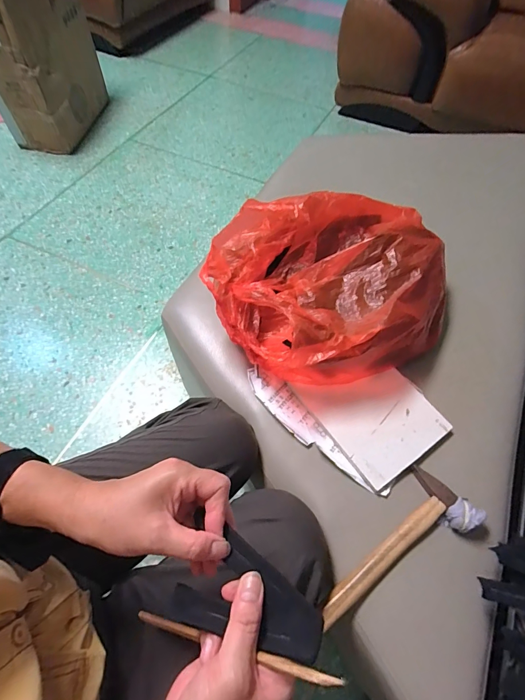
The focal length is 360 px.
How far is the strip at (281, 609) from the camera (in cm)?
26.6
